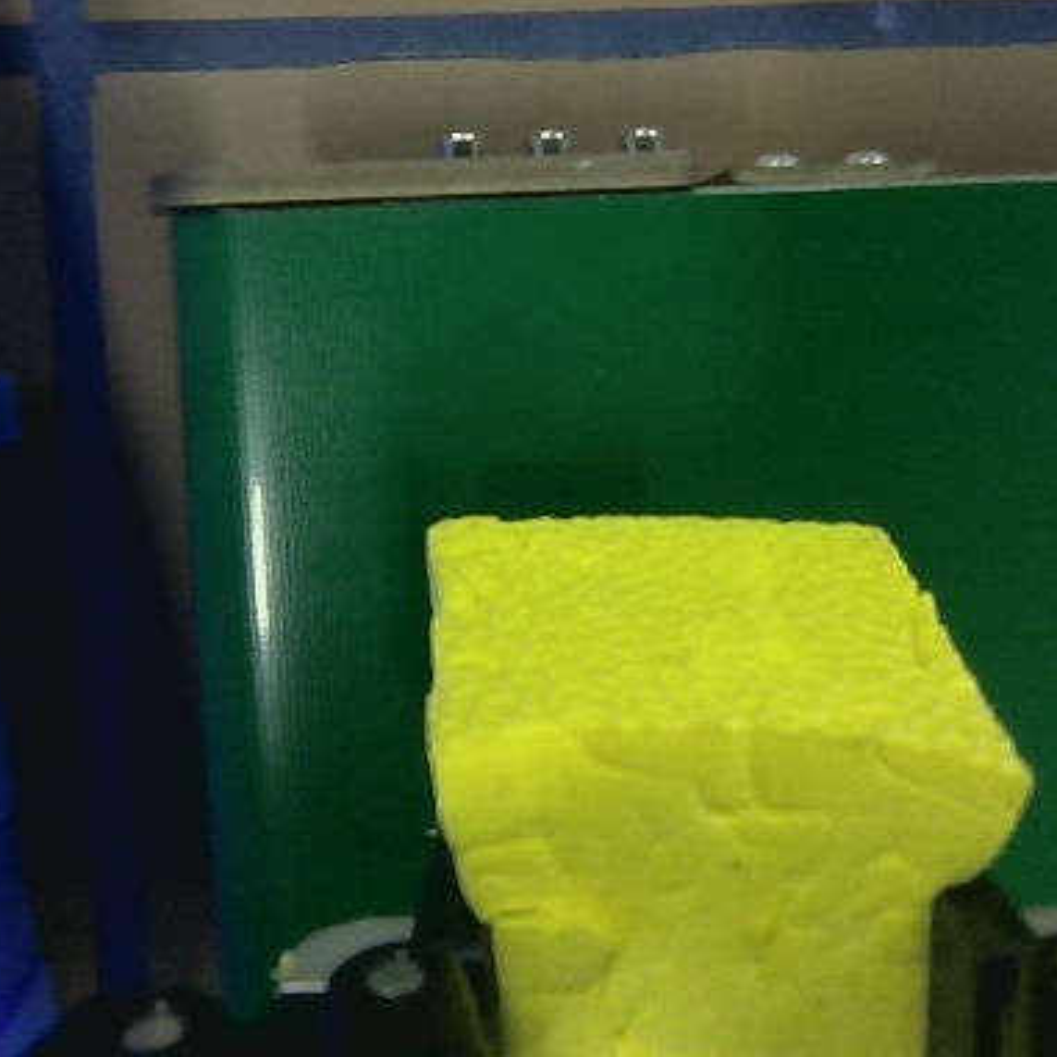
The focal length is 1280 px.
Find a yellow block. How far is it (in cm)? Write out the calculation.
Position in the image: (722, 753)
Edges: (436, 786), (1030, 786)
Size in pixels = 1030 − 436 = 594 px
Physical size ≈ 5.6 cm
Depth = focal length × physical size / size in pixels = 1280 × 5.6 / 594 = 12.1 cm
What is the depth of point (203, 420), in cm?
18.9
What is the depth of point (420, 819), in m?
0.195
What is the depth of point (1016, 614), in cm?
20.2
